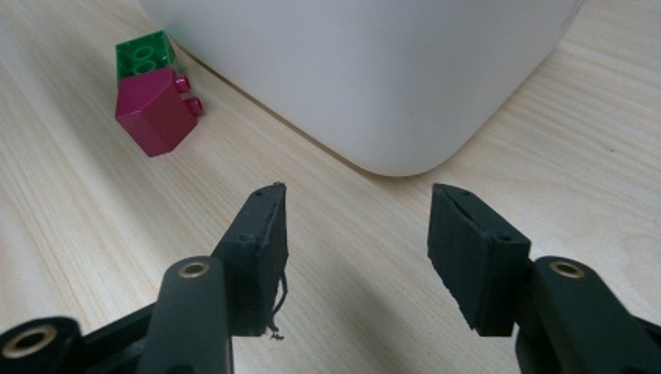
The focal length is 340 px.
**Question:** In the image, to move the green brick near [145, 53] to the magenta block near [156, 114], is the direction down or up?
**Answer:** down

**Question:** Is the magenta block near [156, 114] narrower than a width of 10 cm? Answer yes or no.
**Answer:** yes

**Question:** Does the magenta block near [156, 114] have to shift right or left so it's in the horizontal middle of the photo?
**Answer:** right

